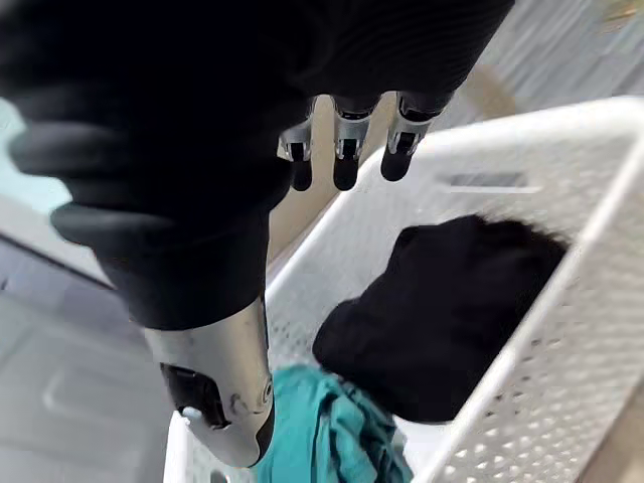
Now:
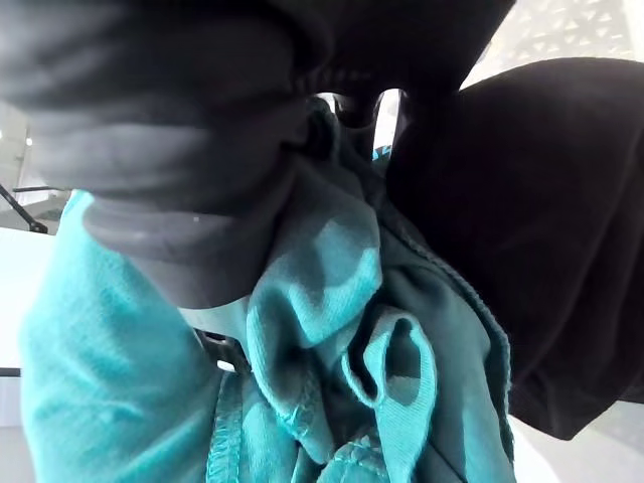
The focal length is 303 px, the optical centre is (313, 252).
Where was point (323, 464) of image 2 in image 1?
out of view
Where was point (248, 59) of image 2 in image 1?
on the gripper
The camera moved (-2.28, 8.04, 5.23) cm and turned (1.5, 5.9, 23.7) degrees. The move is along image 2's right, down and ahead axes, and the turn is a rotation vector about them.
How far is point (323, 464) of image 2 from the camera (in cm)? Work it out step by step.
Match in image 1: out of view, so can't triangulate
Estimated depth ≈ 8.2 cm
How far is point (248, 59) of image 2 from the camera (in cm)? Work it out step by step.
Match in image 1: it moves with the camera, so can't triangulate
Estimated depth ≈ 4.4 cm
